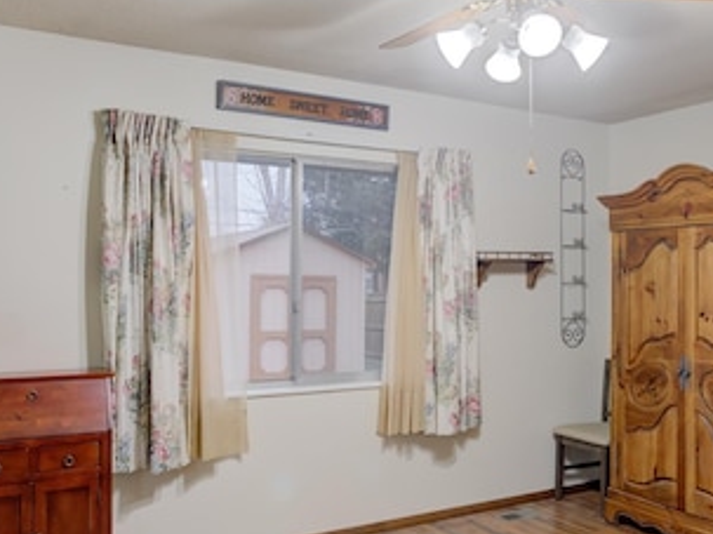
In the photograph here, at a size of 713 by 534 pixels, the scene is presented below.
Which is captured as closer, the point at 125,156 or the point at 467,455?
the point at 125,156

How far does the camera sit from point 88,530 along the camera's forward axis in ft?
10.1

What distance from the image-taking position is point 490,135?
14.6 ft

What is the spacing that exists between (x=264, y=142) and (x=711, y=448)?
268cm

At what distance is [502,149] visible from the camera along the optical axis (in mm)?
4485

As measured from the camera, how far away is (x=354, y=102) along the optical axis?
13.1ft

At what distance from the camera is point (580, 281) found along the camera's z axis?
4805 millimetres

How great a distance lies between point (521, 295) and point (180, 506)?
2.28 m

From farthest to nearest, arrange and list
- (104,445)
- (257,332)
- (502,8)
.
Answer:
(257,332) > (104,445) > (502,8)

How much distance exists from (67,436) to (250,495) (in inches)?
41.1

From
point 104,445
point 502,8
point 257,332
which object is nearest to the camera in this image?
point 502,8

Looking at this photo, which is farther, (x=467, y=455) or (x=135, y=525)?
(x=467, y=455)

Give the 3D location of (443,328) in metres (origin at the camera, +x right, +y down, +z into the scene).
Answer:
(0.49, 0.34, 4.13)

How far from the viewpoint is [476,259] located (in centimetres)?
427

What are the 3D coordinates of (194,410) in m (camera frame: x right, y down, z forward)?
(-0.74, 0.66, 3.54)

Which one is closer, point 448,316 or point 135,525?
point 135,525

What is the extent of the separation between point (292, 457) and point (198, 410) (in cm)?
59

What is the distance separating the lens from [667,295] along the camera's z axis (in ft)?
12.4

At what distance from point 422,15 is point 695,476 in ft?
8.47

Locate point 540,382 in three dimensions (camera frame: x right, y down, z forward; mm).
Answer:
(1155, 720, 4622)

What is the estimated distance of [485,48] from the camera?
10.8 ft

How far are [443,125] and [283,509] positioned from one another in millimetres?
2256

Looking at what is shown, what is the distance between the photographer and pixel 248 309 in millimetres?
3806
